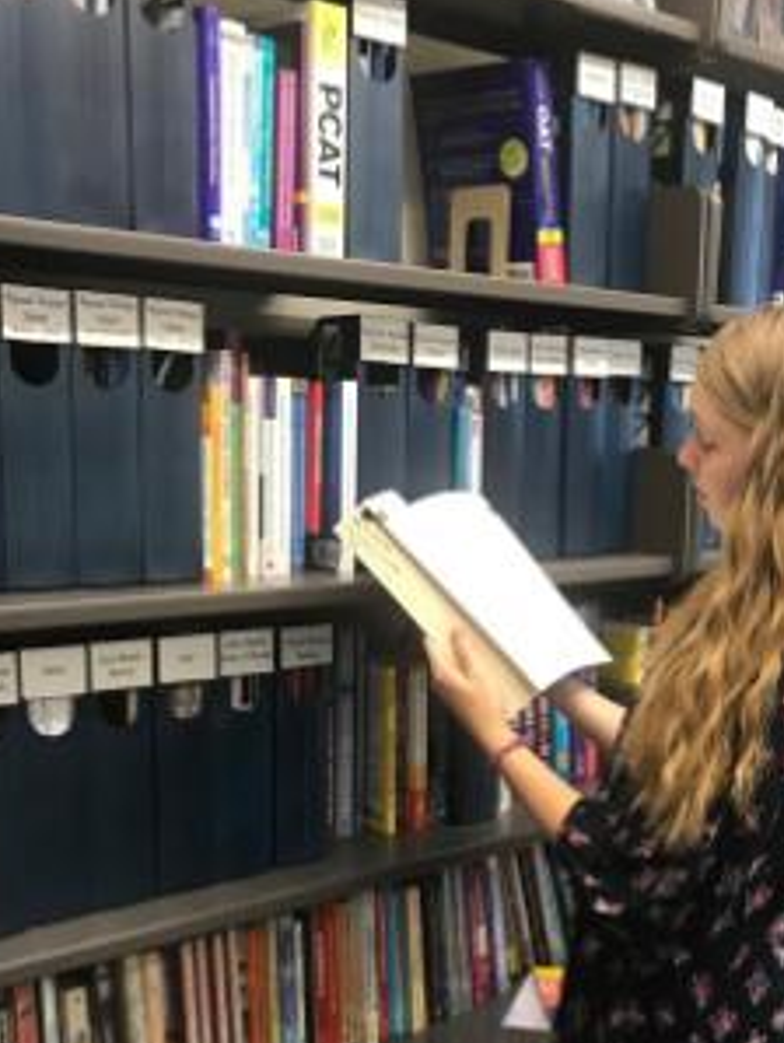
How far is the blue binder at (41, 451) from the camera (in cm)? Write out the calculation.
Edge pixels: (34, 344), (38, 589)
True size ~ 23.4 cm
Size in the image = sqrt((38 - 34)**2 + (589 - 344)**2) = 245 px
Focal length ~ 1470 px
Depth = focal length * true size / size in the image = 1470 * 23.4 / 245 = 140.4 cm
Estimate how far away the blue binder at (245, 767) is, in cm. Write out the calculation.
Edge pixels: (245, 678), (245, 876)
True size ~ 22.5 cm
Size in the image = 876 - 678 = 198 px
Depth = focal length * true size / size in the image = 1470 * 22.5 / 198 = 167.0 cm
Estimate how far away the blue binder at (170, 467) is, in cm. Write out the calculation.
Edge pixels: (172, 354), (170, 584)
True size ~ 23.3 cm
Size in the image = sqrt((172 - 170)**2 + (584 - 354)**2) = 230 px
Depth = focal length * true size / size in the image = 1470 * 23.3 / 230 = 148.9 cm
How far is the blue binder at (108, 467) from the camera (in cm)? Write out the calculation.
Edge pixels: (106, 349), (108, 585)
True size ~ 23.2 cm
Size in the image = sqrt((108 - 106)**2 + (585 - 349)**2) = 236 px
Depth = focal length * true size / size in the image = 1470 * 23.2 / 236 = 144.5 cm
